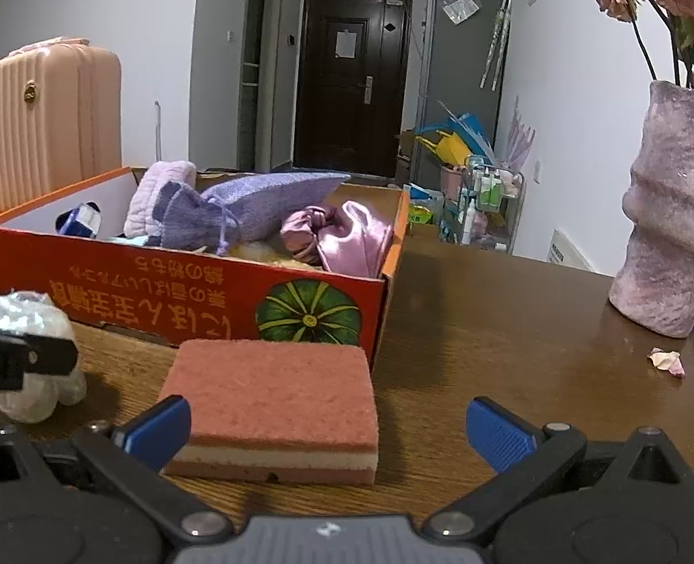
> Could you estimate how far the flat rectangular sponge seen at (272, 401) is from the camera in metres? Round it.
0.2 m
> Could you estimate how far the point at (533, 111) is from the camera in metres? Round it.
1.7 m
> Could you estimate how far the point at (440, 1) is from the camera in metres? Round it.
2.3 m
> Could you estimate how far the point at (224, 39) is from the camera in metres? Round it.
2.7 m
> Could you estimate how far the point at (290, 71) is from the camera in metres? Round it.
4.2 m
